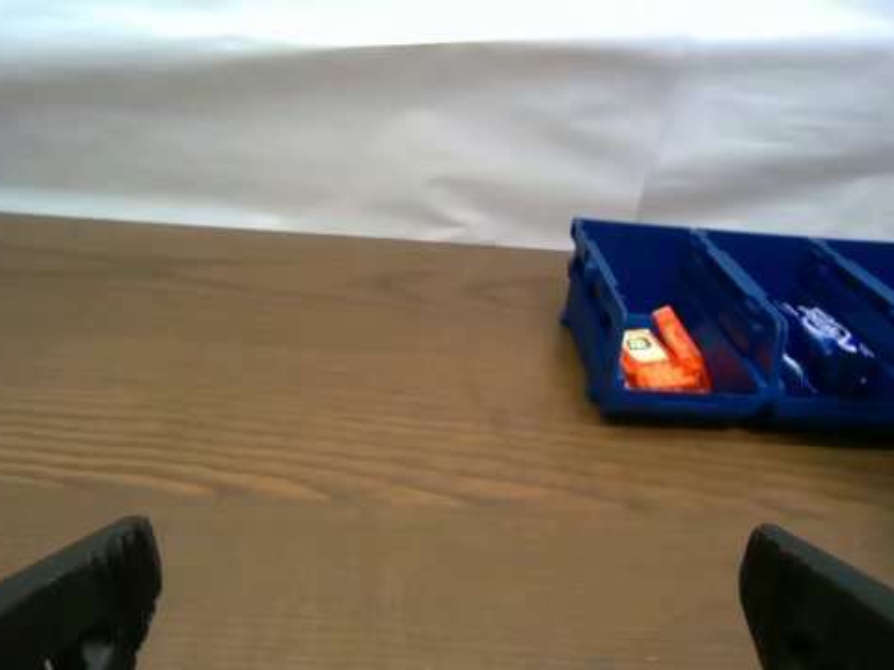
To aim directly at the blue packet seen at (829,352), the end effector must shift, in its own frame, down.
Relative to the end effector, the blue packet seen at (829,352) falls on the right.
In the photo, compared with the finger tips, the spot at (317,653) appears lower.
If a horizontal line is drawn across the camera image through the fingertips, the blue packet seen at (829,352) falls above it.
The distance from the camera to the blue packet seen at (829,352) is 15.8 inches.
